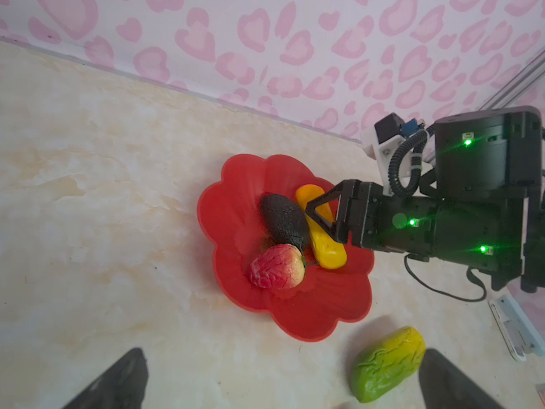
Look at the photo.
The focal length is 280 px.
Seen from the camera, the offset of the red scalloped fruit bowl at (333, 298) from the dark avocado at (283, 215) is 6.6 cm right, 10.2 cm down and 0.5 cm back.
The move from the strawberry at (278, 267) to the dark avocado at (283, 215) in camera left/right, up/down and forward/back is 0.7 cm right, 5.6 cm up and 4.4 cm forward.
